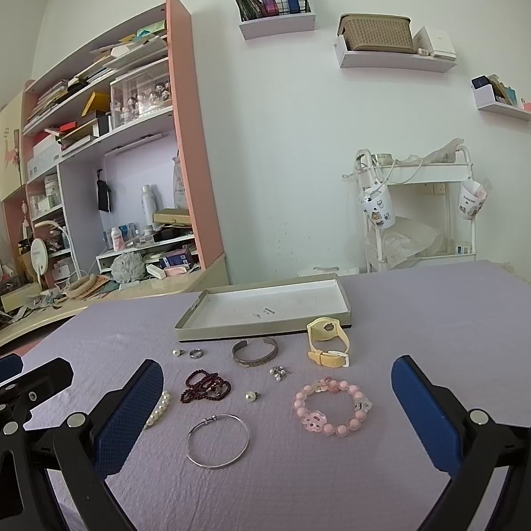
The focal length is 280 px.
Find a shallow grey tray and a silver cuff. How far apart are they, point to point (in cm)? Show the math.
Shallow grey tray: at (234, 333), depth: about 43.9 cm
Silver cuff: at (256, 351), depth: about 40.5 cm
Offset in the image plane: about 4.4 cm
Depth offset = 43.9 - 40.5 = 3.4 cm
Total distance = sqrt(offset in the image plane^2 + depth offset^2) = sqrt(4.4^2 + 3.4^2) = 5.6 cm
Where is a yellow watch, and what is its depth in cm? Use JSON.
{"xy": [328, 340], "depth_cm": 40.0}
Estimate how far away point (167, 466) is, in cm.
21.5
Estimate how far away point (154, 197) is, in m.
1.067
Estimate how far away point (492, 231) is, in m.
1.016
